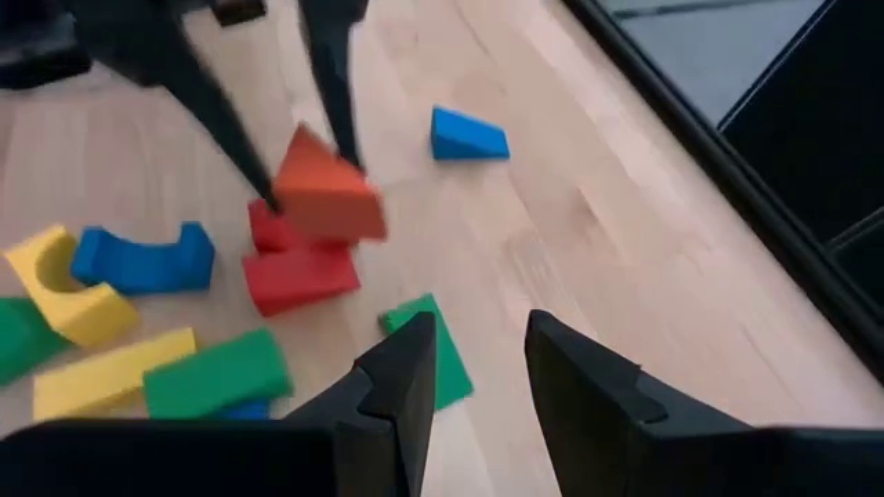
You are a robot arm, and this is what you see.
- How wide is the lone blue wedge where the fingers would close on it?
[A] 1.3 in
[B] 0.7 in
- A
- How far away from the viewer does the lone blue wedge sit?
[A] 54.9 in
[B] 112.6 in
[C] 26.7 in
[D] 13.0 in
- D
